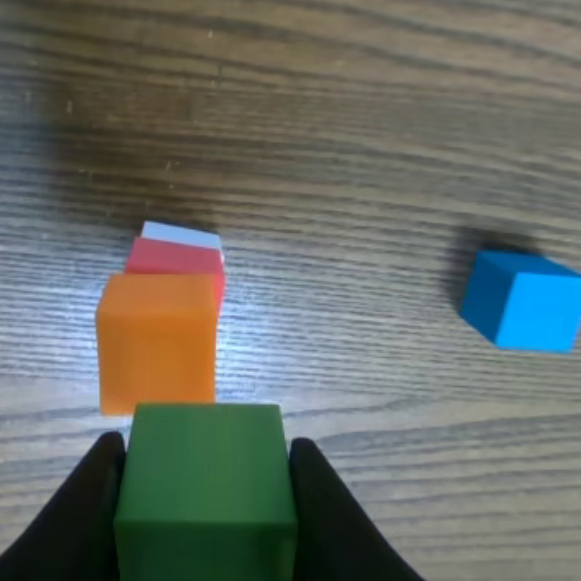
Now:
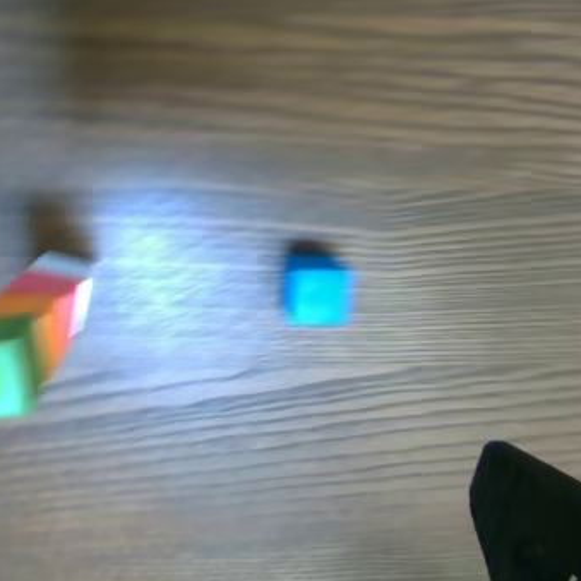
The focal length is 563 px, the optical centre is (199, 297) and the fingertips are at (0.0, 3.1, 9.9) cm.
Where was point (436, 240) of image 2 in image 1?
out of view
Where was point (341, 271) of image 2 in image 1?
out of view
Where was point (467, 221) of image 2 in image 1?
out of view
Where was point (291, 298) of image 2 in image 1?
[499, 310]
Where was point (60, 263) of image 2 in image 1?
[177, 234]
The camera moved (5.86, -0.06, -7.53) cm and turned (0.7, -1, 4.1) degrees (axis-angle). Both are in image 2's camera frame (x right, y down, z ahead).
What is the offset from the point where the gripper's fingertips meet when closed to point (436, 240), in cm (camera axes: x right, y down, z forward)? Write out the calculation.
Match in image 1: out of view, so can't triangulate
Depth: about 26.9 cm
Right of the camera = (x - centre x) * depth / focal length = (436 - 199) * 26.9 / 563 = 11.3 cm
Down from the camera = (y - centre y) * depth / focal length = (240 - 297) * 26.9 / 563 = -2.7 cm
From the fingertips = (right, down, depth) - fingertips = (11.3, -2.7, 26.9) - (0.0, 3.1, 9.9) = (11.3, -5.8, 17.0) cm
Between the fingers? no
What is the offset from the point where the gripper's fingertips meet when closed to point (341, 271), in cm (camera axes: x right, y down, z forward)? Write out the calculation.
Match in image 1: out of view, so can't triangulate
Depth: about 24.5 cm
Right of the camera = (x - centre x) * depth / focal length = (341 - 199) * 24.5 / 563 = 6.2 cm
Down from the camera = (y - centre y) * depth / focal length = (271 - 297) * 24.5 / 563 = -1.1 cm
From the fingertips = (right, down, depth) - fingertips = (6.2, -1.1, 24.5) - (0.0, 3.1, 9.9) = (6.2, -4.2, 14.6) cm
Between the fingers? no
